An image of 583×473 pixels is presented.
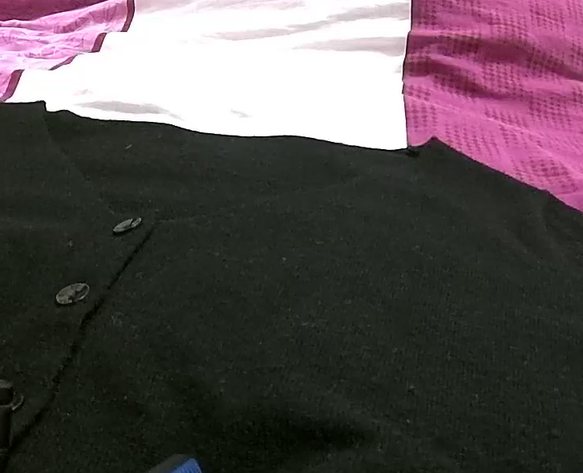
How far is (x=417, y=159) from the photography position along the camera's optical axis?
14.54 inches

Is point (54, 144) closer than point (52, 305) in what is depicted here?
No

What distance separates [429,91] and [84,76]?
0.282 m

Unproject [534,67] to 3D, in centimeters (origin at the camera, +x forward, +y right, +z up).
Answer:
(52.5, 22.2, 16.8)

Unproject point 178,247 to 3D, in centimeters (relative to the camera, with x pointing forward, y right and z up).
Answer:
(23.6, -4.5, -0.3)

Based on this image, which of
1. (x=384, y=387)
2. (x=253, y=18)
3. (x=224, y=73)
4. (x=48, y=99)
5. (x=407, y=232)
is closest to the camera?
(x=384, y=387)

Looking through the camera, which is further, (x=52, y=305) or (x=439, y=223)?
(x=439, y=223)

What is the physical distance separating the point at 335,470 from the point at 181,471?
3.8cm

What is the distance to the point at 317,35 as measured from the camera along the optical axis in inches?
21.72

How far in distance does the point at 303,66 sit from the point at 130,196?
10.94 inches

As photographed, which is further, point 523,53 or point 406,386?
point 523,53

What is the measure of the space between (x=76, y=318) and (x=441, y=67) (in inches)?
16.71

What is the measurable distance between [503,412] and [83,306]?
5.46 inches

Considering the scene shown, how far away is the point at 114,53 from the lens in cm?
53.4

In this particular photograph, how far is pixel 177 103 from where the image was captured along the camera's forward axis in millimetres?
411

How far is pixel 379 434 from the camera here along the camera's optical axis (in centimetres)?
14.6

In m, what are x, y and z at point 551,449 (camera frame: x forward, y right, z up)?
(0.152, 0.073, -0.060)

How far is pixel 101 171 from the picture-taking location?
30.8 centimetres

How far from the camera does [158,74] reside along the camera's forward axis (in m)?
0.471

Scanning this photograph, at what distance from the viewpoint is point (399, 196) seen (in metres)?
0.308

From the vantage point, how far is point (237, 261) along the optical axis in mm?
229

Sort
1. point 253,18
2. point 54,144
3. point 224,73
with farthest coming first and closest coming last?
1. point 253,18
2. point 224,73
3. point 54,144

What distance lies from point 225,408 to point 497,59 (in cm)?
46.8
